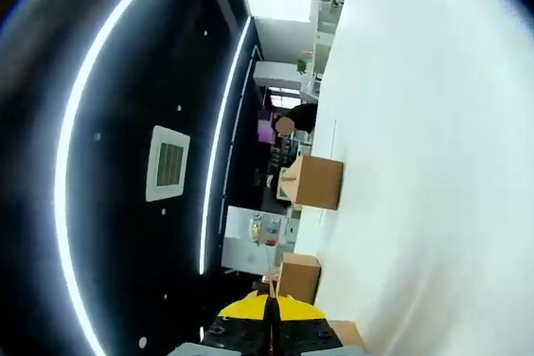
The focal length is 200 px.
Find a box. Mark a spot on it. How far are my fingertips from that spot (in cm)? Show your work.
Where the fingertips would meet: at (287, 284), depth ≈ 12.8 cm
Box: at (311, 183), depth ≈ 37.4 cm
Forward = object depth - fingertip depth = 37.4 - 12.8 = 24.6 cm
Right of the fingertips ≈ 6.5 cm
Down from the fingertips ≈ -9.3 cm
Total distance = √(forward² + right² + down²) = √(24.6² + 6.5² + (-9.3)²) = 27.1 cm
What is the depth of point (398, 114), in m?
0.16
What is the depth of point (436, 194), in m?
0.10
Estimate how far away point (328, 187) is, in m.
0.37
